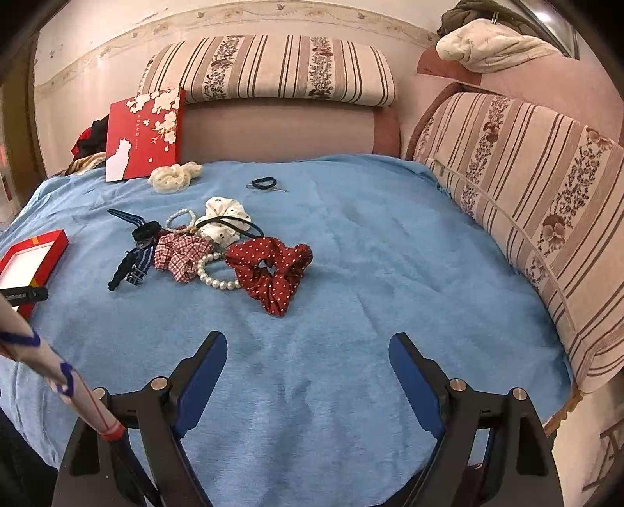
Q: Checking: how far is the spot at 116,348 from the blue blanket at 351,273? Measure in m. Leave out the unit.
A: 0.29
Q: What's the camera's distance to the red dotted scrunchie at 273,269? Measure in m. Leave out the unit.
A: 0.28
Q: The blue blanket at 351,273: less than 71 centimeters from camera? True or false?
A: True.
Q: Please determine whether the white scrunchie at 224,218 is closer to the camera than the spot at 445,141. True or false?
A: True.
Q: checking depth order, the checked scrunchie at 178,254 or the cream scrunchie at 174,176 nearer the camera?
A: checked scrunchie
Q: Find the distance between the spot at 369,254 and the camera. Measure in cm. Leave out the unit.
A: 32
